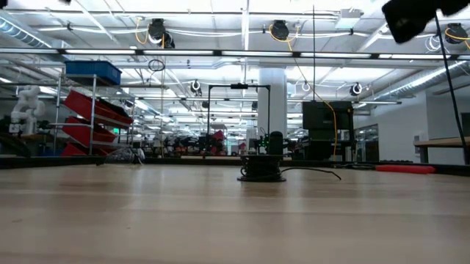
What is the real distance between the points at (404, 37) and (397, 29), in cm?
2.2
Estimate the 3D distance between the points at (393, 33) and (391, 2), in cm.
11.7
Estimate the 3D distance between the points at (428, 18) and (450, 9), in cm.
3.0
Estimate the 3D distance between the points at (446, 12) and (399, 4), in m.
0.089
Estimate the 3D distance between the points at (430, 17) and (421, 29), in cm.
4.5
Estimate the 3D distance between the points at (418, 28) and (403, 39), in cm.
2.5
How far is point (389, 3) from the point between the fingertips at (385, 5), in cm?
0.5
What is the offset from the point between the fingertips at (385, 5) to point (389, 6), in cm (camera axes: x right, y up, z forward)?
0.3, -0.3, -0.5
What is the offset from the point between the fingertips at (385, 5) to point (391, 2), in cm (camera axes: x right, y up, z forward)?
0.4, 0.1, -0.5
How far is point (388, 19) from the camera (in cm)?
40.4
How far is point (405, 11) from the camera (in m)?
0.312
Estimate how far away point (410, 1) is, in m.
0.300
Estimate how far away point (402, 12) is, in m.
0.314
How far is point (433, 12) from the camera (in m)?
0.317
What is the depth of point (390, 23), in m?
0.403
